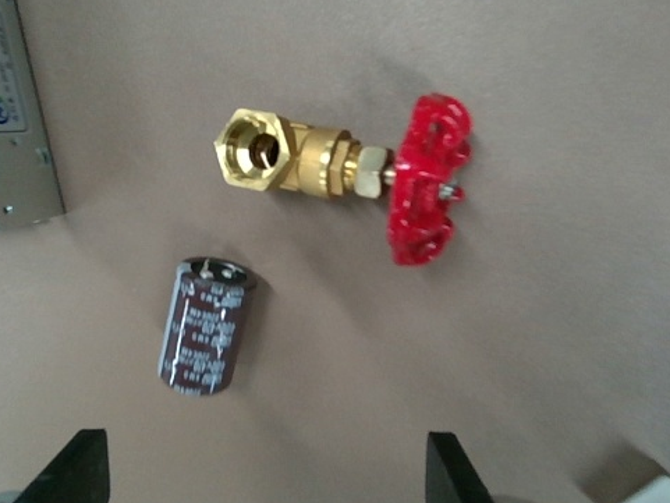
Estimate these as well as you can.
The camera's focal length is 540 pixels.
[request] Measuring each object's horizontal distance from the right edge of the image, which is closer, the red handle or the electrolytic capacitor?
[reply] the red handle
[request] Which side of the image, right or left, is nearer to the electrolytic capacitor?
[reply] left
